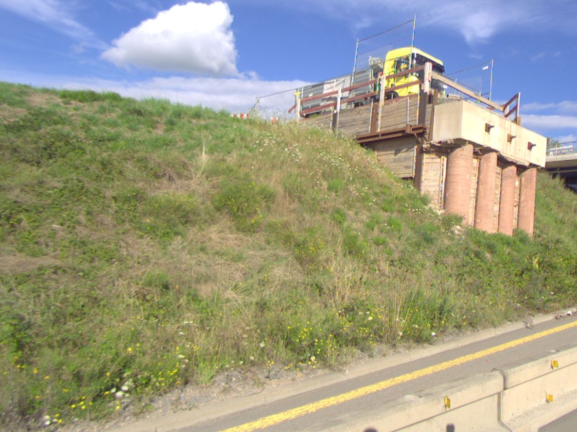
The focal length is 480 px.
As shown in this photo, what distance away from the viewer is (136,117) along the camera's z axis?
14.4 metres

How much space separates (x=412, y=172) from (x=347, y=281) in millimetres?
9760

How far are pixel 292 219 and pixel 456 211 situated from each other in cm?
678

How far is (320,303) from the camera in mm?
8284

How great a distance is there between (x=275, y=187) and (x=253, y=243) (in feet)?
6.57

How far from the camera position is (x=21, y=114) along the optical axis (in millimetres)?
13223

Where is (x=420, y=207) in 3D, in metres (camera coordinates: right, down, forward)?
(4.30, -0.29, 15.27)

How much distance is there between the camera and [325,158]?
16.0m

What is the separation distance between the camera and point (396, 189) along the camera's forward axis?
53.1 ft

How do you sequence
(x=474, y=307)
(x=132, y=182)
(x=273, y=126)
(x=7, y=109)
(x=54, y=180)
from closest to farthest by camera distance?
(x=474, y=307)
(x=54, y=180)
(x=132, y=182)
(x=7, y=109)
(x=273, y=126)

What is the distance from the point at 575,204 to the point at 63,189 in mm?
24194

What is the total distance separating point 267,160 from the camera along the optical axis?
536 inches

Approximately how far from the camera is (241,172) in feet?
39.3

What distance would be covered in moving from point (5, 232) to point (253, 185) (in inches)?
184

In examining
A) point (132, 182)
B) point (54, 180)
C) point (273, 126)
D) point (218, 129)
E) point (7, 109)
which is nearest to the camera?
point (54, 180)

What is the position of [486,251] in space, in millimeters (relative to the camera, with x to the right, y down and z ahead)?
(6072, 1037, 14154)

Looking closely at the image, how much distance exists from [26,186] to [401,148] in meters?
12.4

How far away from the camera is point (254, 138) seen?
15413 mm

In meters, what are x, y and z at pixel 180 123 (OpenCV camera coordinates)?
(-3.15, -2.63, 14.82)

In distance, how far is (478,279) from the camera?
334 inches

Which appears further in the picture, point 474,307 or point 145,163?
point 145,163

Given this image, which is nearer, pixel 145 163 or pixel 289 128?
pixel 145 163

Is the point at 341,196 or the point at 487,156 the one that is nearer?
the point at 341,196
